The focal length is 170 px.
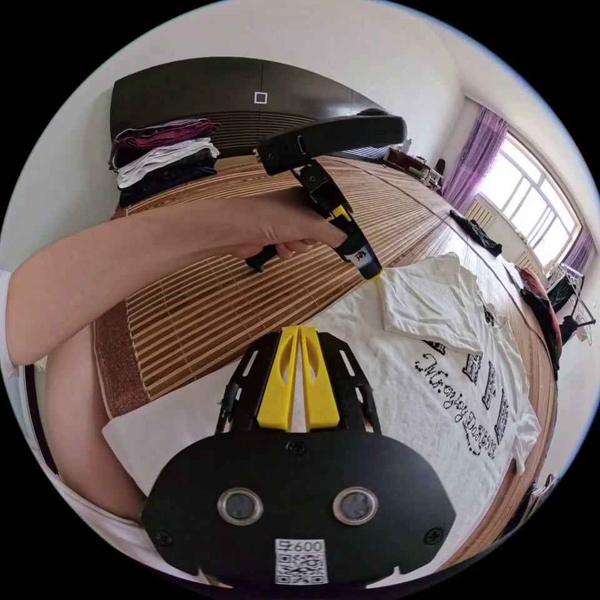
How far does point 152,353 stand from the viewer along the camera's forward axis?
184mm

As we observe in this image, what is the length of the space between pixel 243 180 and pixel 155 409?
64.6 centimetres

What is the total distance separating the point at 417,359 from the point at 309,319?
0.618 feet

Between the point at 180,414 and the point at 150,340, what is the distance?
0.110 m

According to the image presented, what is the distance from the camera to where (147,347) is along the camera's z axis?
0.186 metres

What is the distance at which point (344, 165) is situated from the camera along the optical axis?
80.9cm

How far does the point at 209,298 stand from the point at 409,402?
0.333 m

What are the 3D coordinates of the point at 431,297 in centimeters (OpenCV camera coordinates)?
(28.9, -2.0, 31.0)

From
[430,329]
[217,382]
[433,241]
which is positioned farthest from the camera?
[433,241]

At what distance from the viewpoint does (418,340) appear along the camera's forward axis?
0.255m

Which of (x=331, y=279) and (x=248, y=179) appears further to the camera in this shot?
(x=248, y=179)

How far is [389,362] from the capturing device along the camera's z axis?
0.752 feet

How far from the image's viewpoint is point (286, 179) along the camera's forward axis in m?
0.525

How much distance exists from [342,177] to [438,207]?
2.587ft

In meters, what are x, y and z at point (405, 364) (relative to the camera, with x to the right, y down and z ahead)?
(0.166, 0.088, 0.230)

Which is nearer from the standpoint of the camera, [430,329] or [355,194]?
[430,329]

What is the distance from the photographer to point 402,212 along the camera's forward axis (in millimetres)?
560

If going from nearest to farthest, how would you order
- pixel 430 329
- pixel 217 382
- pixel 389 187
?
pixel 217 382
pixel 430 329
pixel 389 187

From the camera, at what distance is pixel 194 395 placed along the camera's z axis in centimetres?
17.2

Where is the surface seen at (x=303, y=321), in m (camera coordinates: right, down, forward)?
(0.010, 0.021, 0.250)

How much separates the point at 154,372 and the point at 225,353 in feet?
0.346

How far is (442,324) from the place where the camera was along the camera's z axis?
271mm
